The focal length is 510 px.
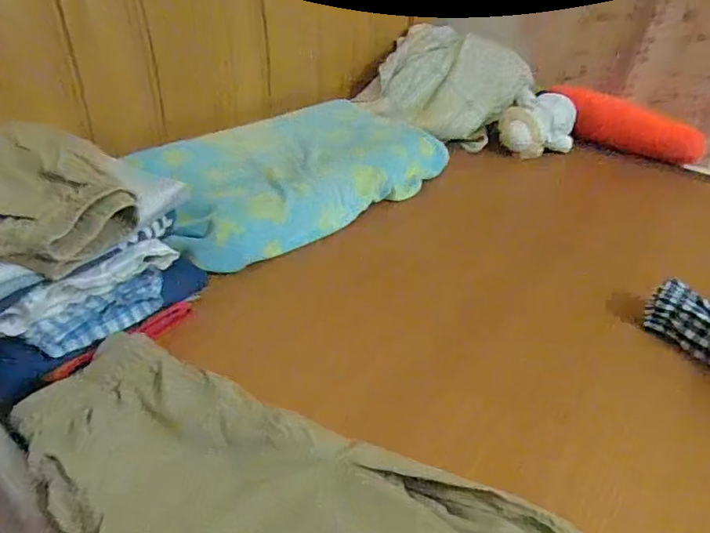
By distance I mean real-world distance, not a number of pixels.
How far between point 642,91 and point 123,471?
1.418 m

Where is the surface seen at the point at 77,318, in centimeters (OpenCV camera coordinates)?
(-28.7, 5.4, 52.6)

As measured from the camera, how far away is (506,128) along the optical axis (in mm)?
1213

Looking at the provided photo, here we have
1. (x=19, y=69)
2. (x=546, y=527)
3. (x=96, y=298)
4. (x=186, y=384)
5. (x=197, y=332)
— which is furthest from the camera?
(x=19, y=69)

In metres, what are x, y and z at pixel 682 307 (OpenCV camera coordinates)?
(0.426, 0.053, 0.661)

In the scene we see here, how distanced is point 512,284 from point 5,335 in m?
0.642

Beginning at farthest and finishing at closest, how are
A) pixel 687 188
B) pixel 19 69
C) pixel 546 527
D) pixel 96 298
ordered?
pixel 687 188
pixel 19 69
pixel 96 298
pixel 546 527

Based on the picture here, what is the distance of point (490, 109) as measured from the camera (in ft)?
4.001

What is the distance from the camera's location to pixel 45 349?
50.6cm

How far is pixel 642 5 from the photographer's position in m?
1.213

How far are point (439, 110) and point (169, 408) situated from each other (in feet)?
3.096

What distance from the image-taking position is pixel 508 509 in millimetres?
419

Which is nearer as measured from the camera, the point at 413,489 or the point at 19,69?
the point at 413,489

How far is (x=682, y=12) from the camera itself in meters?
1.176

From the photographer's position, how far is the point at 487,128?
1.225 meters

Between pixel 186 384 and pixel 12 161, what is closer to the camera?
pixel 186 384

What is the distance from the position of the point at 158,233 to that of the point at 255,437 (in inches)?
11.03

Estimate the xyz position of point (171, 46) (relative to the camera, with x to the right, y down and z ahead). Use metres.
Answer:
(-0.321, -0.383, 0.888)

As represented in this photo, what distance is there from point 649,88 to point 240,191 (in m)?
1.115

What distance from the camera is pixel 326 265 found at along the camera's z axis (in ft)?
2.517

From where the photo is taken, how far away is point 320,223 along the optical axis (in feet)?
2.644

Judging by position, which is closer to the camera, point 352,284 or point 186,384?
point 186,384

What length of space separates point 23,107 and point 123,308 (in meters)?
0.389
